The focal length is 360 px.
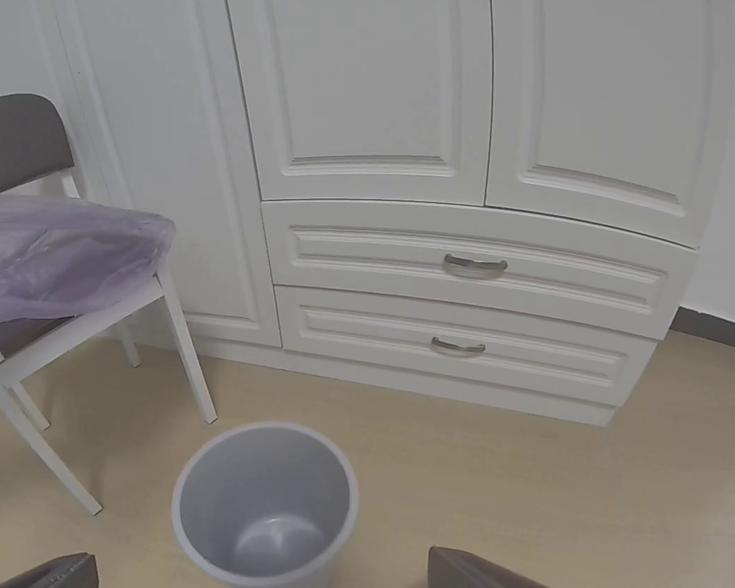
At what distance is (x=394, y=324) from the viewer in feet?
2.533

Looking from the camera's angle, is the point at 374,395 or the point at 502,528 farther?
the point at 374,395

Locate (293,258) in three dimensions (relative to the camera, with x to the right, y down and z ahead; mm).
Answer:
(-145, -74, 736)

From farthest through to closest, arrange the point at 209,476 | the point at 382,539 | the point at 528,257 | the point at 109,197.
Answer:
the point at 109,197, the point at 528,257, the point at 382,539, the point at 209,476

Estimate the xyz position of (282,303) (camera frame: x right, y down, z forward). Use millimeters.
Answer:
(-187, 17, 801)

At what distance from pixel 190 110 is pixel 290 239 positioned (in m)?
0.315

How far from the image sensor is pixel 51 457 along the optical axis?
0.405 m

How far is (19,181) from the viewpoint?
21.32 inches

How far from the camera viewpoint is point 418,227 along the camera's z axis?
65.9 cm

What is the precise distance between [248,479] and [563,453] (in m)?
0.660

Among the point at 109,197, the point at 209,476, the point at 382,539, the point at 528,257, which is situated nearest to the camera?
the point at 209,476

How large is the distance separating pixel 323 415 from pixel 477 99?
66.9 centimetres

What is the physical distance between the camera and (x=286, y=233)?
0.711 m

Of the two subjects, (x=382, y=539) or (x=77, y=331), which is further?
(x=382, y=539)

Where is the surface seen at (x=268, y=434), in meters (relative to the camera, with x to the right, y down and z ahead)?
(-0.131, 0.191, 0.460)

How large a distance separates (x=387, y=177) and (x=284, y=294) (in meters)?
0.329

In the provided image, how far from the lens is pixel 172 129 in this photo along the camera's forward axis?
0.633 meters

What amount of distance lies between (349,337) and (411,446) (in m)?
0.270

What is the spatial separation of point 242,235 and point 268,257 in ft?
0.232

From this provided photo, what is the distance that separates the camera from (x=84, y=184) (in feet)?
2.358

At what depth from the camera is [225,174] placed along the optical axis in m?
0.669

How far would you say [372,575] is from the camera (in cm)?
48.3

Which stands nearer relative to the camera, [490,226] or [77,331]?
[77,331]
